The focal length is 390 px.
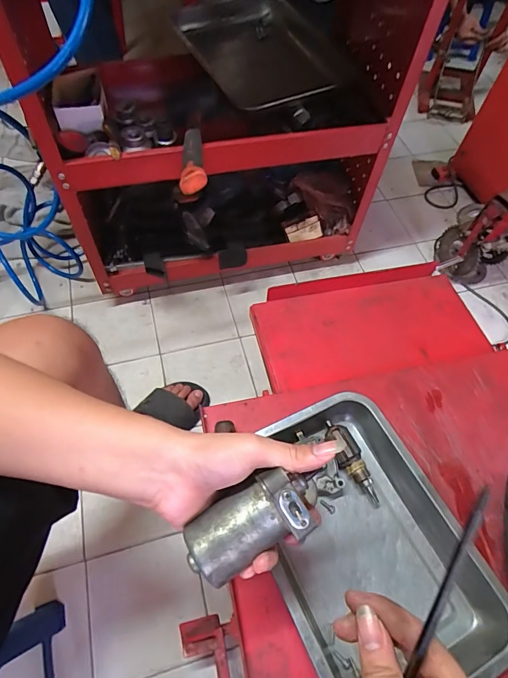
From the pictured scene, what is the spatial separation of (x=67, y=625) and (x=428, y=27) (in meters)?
1.187

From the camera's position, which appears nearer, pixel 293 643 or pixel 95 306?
pixel 293 643

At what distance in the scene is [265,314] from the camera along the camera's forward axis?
64.5cm

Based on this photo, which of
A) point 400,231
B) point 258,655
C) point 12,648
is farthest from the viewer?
point 400,231

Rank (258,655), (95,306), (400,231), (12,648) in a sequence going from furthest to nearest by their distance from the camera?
1. (400,231)
2. (95,306)
3. (12,648)
4. (258,655)

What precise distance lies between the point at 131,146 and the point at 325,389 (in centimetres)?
54.8

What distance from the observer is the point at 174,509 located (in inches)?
11.27

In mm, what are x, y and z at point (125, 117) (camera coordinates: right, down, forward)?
(-255, -440, 778)

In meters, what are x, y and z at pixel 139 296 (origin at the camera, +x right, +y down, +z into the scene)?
(-0.313, -0.115, 1.063)

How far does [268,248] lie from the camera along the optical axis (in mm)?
1016

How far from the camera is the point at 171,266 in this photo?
0.958 m

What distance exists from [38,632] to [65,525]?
171 mm

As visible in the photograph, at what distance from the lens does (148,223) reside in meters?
1.032

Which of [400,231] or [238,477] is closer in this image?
[238,477]

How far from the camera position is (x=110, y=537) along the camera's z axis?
740 millimetres

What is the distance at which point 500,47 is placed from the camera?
54.63 inches

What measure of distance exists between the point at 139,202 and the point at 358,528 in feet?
3.066

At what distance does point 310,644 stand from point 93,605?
0.495 meters

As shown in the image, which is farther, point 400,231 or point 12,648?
point 400,231

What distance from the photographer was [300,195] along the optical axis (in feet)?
3.348

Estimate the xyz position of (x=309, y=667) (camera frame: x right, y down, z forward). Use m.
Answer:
(0.057, 0.338, 0.401)

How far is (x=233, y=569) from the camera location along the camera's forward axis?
27.7 centimetres

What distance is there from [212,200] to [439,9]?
620 mm
